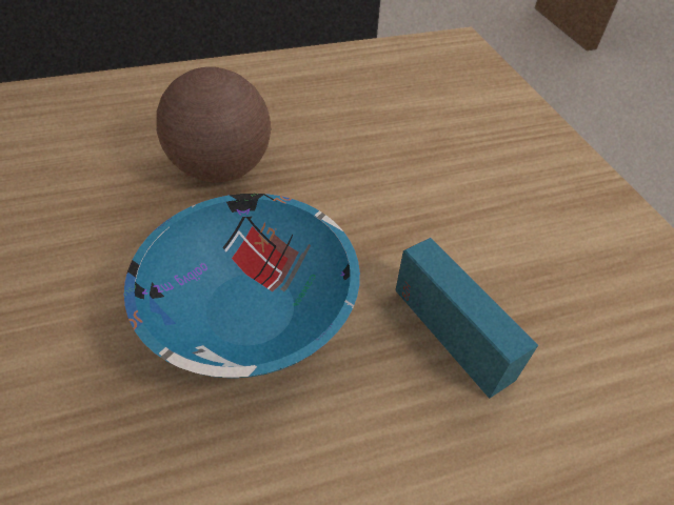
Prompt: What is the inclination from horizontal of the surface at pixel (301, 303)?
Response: 38°

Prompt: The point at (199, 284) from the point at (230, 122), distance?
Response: 8.9 cm

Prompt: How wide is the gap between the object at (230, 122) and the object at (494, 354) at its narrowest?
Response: 10.9 cm

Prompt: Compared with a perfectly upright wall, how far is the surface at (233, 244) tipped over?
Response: 48°

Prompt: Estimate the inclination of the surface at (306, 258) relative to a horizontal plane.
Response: 43°

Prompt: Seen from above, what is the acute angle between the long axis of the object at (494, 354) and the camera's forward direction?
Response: 35°

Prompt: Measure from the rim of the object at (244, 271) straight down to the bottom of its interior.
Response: 2.9 cm

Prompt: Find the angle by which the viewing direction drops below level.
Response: 49°

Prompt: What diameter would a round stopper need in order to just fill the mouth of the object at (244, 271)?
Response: 9.8 cm

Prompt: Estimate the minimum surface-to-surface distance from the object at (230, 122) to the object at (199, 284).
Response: 2.8 cm

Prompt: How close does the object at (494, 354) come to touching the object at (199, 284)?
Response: 2.3 cm

